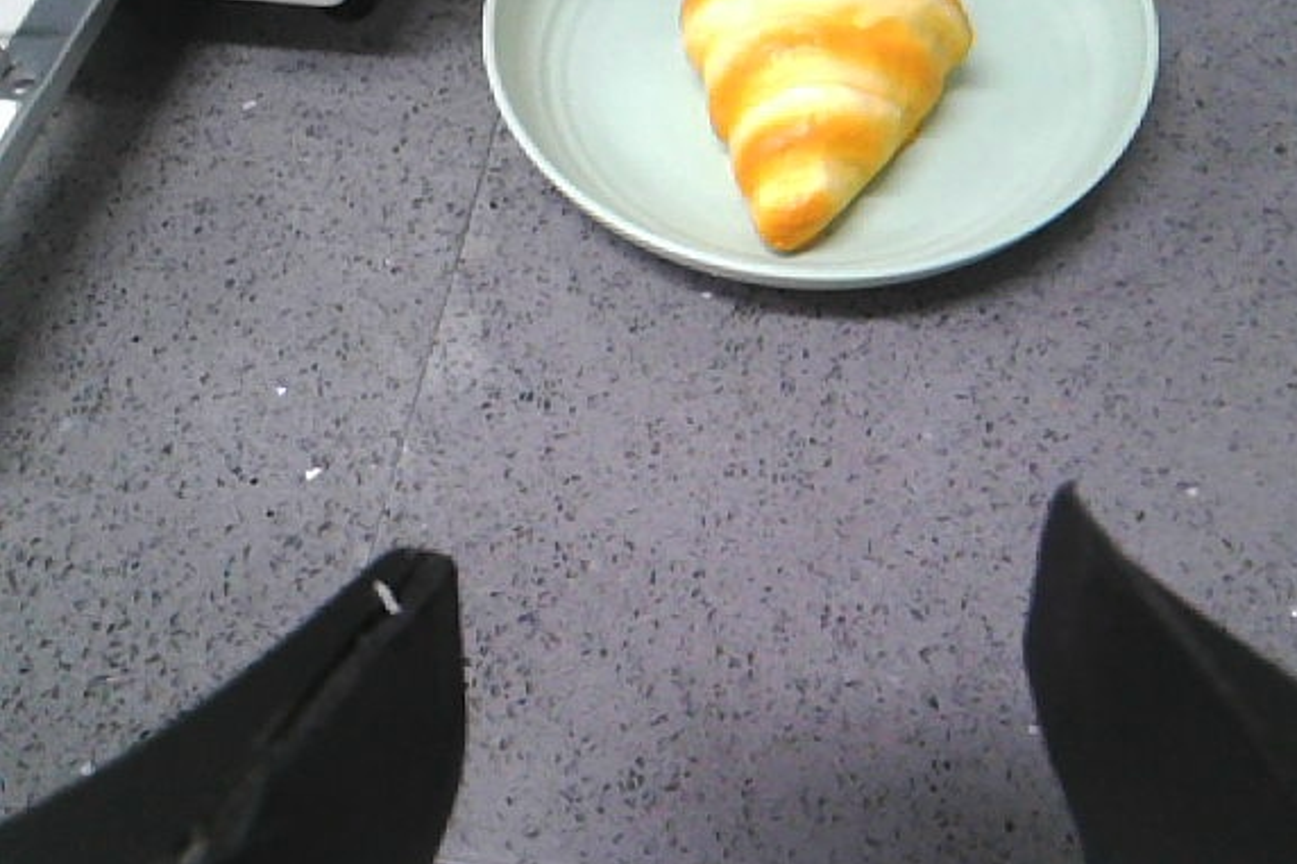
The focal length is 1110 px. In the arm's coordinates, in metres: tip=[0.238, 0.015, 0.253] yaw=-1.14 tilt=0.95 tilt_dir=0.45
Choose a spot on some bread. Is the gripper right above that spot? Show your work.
Bread: pixel (826, 26)
Where the gripper would land: (766, 848)
Offset right in the image ≈ 0.025 m
Offset up in the image ≈ 0.194 m
Image right, in the arm's axes = (cos(yaw), sin(yaw)) = (cos(-1.14), sin(-1.14)) = (0.418, -0.909)
Image up, in the arm's axes = (-sin(yaw), cos(yaw)) = (0.909, 0.418)
Move = offset right × image right + offset up × image up = 0.025 × (0.418, -0.909) + 0.194 × (0.909, 0.418) = (0.187, 0.058) m
New position = tip + move = (0.238, 0.015) + (0.187, 0.058) = (0.425, 0.073) m
Distance to move = √(0.187² + 0.058²) = 0.196 m
Lined up (within 0.02 m)? 0.196 ≥ 0.02, so no
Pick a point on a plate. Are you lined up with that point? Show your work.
Plate: pixel (595, 82)
Where the gripper would land: (766, 848)
Offset right in the image ≈ -0.044 m
Offset up in the image ≈ 0.216 m
Image right, in the arm's axes = (cos(yaw), sin(yaw)) = (cos(-1.14), sin(-1.14)) = (0.418, -0.909)
Image up, in the arm's axes = (-sin(yaw), cos(yaw)) = (0.909, 0.418)
Move = offset right × image right + offset up × image up = -0.044 × (0.418, -0.909) + 0.216 × (0.909, 0.418) = (0.178, 0.130) m
New position = tip + move = (0.238, 0.015) + (0.178, 0.130) = (0.416, 0.145) m
Distance to move = √(0.178² + 0.130²) = 0.220 m
Lined up (within 0.02 m)? 0.220 ≥ 0.02, so no
